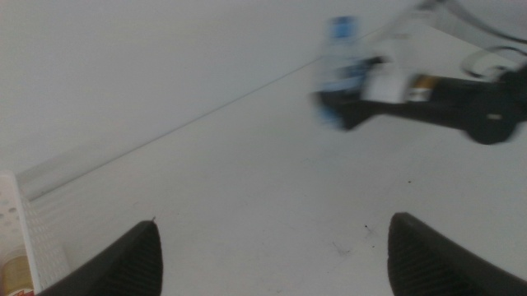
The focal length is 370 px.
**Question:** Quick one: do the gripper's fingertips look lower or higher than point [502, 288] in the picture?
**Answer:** higher

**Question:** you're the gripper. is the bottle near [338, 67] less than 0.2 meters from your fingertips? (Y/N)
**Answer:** N

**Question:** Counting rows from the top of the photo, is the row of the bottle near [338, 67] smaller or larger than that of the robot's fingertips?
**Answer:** smaller

